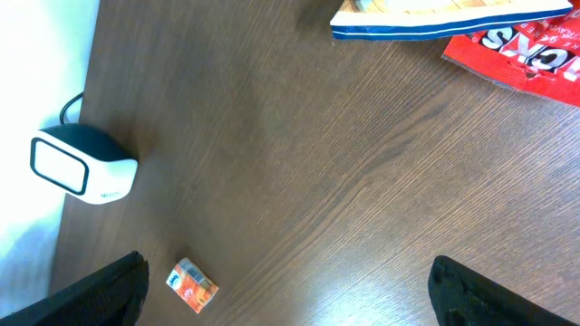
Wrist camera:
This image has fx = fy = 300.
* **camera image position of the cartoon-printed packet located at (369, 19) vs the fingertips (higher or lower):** Higher
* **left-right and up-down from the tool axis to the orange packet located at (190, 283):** Left: 6.1 inches, down: 11.8 inches
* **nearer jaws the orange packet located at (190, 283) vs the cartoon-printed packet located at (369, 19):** The cartoon-printed packet
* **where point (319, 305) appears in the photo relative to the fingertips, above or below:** Below
